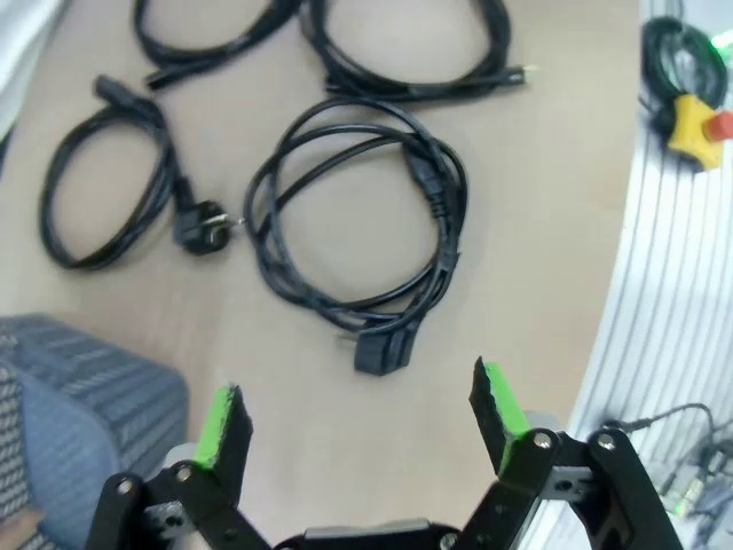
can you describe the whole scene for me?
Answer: several black cables lie coiled on a tan surface, with a grey-blue basket at the lower left. a two-fingered gripper with green pads reaches in from the bottom. on the right is a ribbed pale surface with a yellow box that has a red button, plus some more wires.
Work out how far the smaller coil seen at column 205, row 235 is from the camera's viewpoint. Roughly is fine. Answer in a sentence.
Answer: The distance between the lens and the smaller coil seen at column 205, row 235 is 0.27 m.
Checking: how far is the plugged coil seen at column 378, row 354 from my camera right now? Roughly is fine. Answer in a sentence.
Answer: The plugged coil seen at column 378, row 354 is at a depth of 0.27 m.
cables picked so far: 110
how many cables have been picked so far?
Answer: 110 cables
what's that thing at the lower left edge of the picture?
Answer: it's a grey-blue basket with a woven-looking texture.
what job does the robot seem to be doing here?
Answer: picking up or sorting coiled cables
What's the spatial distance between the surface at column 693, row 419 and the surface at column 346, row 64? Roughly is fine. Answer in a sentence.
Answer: A string stretched from the surface at column 693, row 419 to the surface at column 346, row 64 would measure 0.62 m.
